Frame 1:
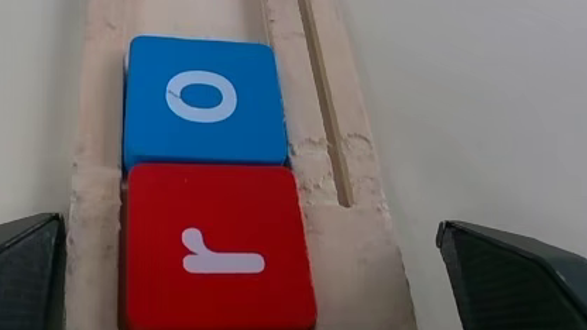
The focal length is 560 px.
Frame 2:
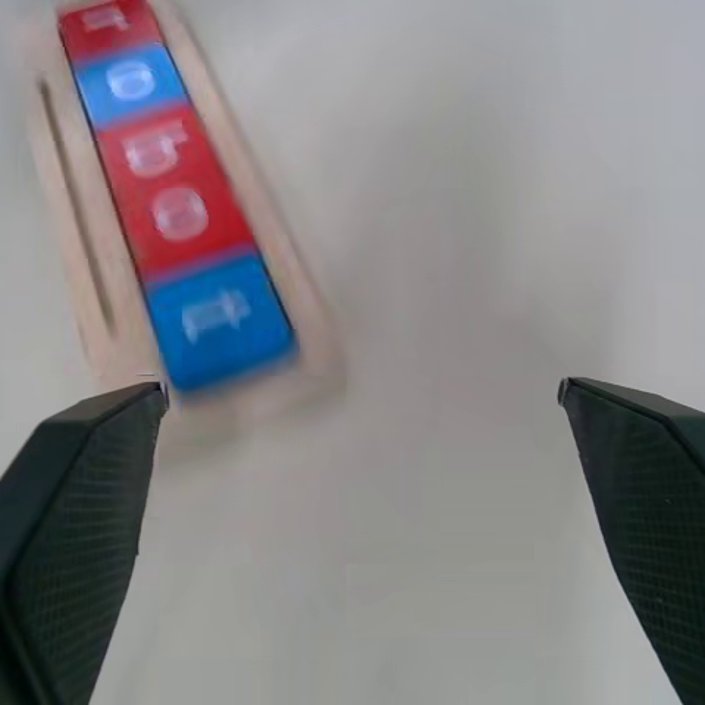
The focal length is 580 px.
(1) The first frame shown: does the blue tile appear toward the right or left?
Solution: left
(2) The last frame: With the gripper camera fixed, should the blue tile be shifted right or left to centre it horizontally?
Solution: right
